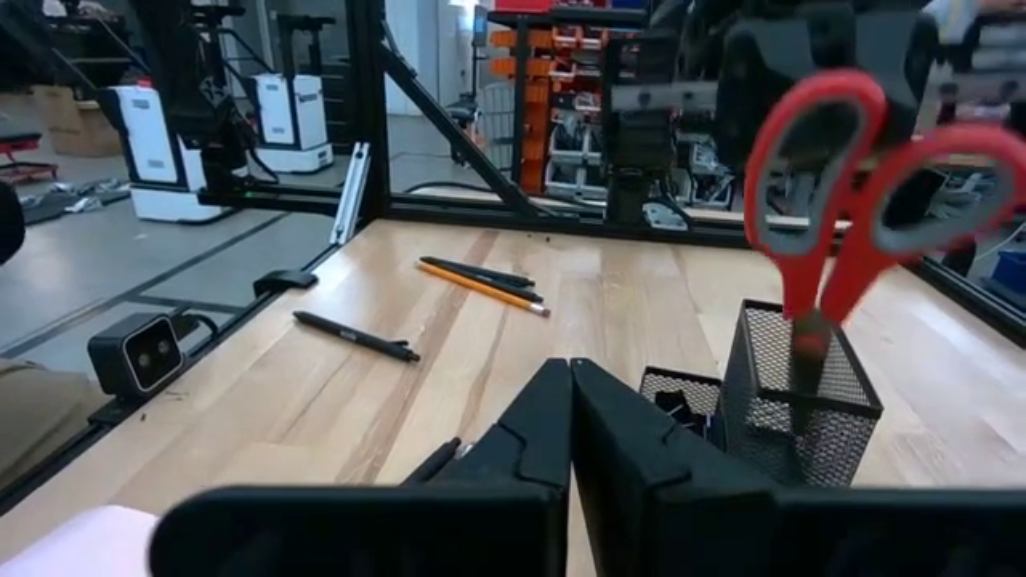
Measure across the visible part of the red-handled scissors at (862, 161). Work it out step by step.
True size ≈ 6.8 cm
Endpoints: (810, 79), (921, 254)
Size in pixels = √((921 − 810)² + (254 − 79)²) = 207 px
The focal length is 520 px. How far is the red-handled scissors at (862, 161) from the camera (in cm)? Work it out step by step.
Distance from the camera = focal length × true size ÷ size in pixels = 520 × 6.8 ÷ 207 = 17.1 cm
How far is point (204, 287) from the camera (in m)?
2.31
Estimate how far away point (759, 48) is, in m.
0.20
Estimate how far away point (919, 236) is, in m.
0.17
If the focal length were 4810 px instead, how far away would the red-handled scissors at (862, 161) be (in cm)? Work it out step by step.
Distance from the camera = focal length × true size ÷ size in pixels = 4810 × 6.8 ÷ 207 = 158.0 cm
